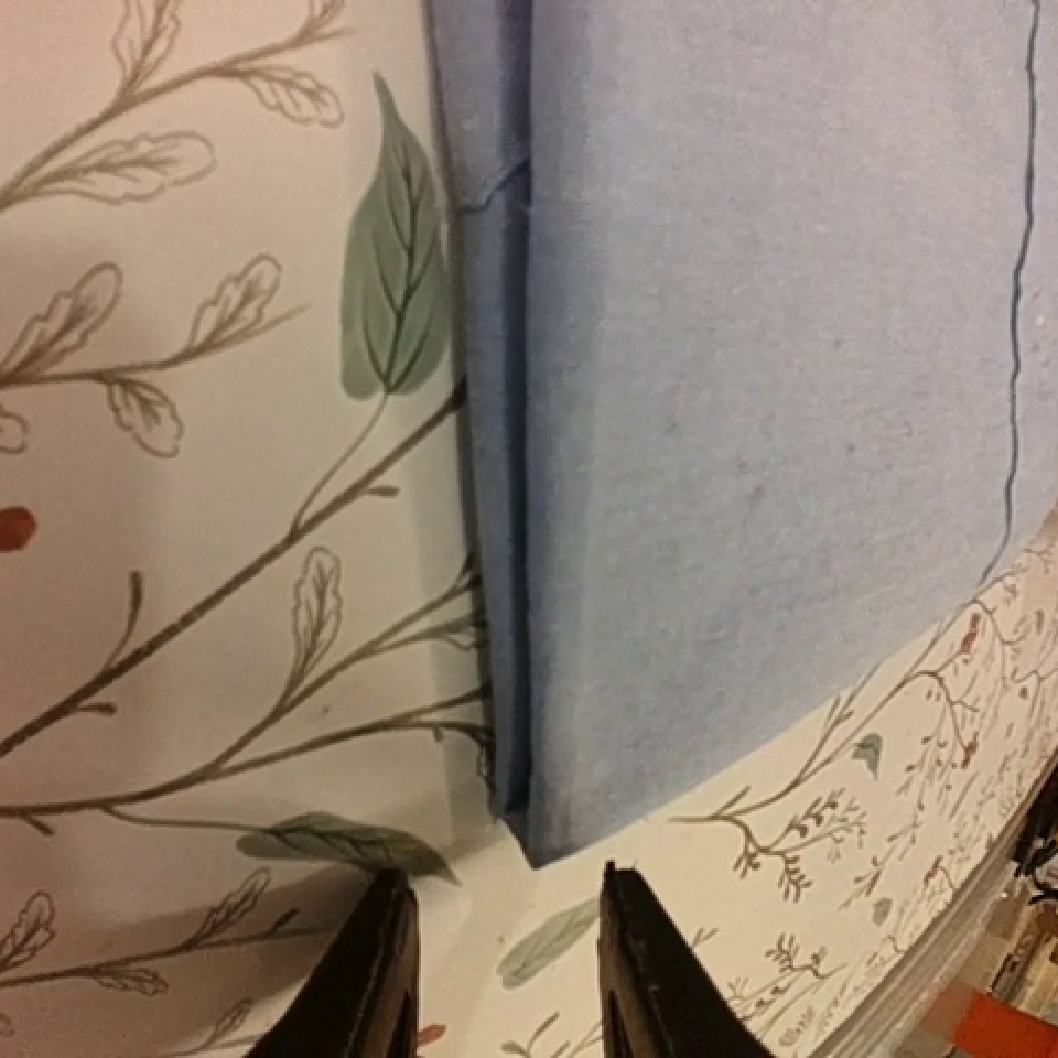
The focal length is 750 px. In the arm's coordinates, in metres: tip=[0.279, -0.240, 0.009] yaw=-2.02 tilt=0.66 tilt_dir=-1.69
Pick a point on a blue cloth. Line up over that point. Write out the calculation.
Blue cloth: at (781, 314)
Spot straight below the gripper: (470, 864)
Offset right in the image ~ 0.053 m
Offset up in the image ~ 0.078 m
Image right, in the arm's axes = (cos(yaw), sin(yaw)) = (cos(-2.02), sin(-2.02)) = (-0.434, -0.901)
Image up, in the arm's axes = (-sin(yaw), cos(yaw)) = (0.901, -0.434)
Move = offset right * image right + offset up * image up = 0.053 * (-0.434, -0.901) + 0.078 * (0.901, -0.434) = (0.047, -0.082) m
Goal = tip + move = (0.279, -0.240) + (0.047, -0.082) = (0.326, -0.322) m
Distance to move = sqrt(0.047**2 + (-0.082)**2) = 0.095 m
Lined up already (within 0.02 m)? 0.095 >= 0.02, so no
